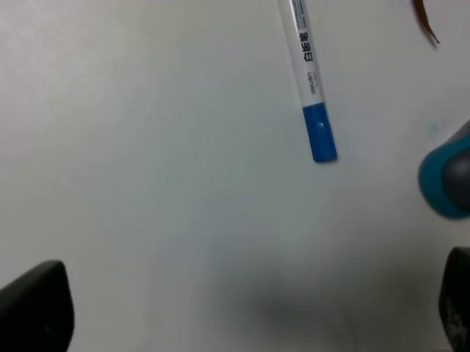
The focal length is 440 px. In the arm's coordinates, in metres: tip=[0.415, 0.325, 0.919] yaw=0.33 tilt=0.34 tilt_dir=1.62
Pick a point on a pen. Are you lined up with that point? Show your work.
Pen: pixel (294, 16)
Going straight down, the gripper lands at: (217, 200)
Offset right in the image ~ 0.050 m
Offset up in the image ~ 0.119 m
Image right, in the arm's axes = (cos(yaw), sin(yaw)) = (cos(0.33), sin(0.33)) = (0.946, 0.324)
Image up, in the arm's axes = (-sin(yaw), cos(yaw)) = (-0.324, 0.946)
Move = offset right * image right + offset up * image up = 0.050 * (0.946, 0.324) + 0.119 * (-0.324, 0.946) = (0.009, 0.129) m
Target = tip + move = (0.415, 0.325) + (0.009, 0.129) = (0.424, 0.454) m
Distance to move = sqrt(0.009**2 + 0.129**2) = 0.129 m
Lined up (within 0.02 m)? 0.129 >= 0.02, so no
